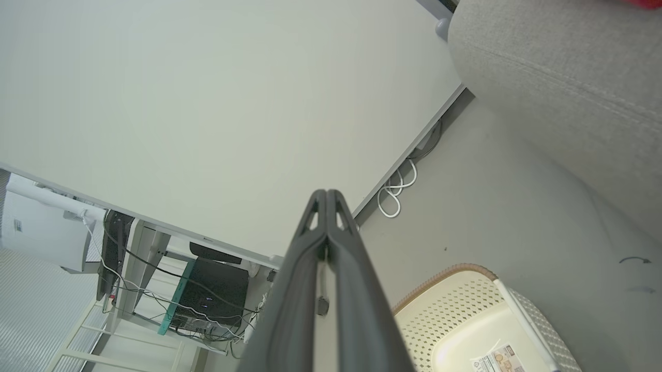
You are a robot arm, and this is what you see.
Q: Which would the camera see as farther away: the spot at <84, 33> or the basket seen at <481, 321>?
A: I think the spot at <84, 33>.
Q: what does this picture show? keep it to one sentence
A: a tilted view past a gripper's dark fingers of a grey floor with a cream basket, a big white panel, a grey padded piece of furniture, and some cables and equipment off to the left.
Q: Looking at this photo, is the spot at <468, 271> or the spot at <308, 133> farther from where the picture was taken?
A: The spot at <308, 133> is deeper.
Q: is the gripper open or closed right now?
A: it looks closed
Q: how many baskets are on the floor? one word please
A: one
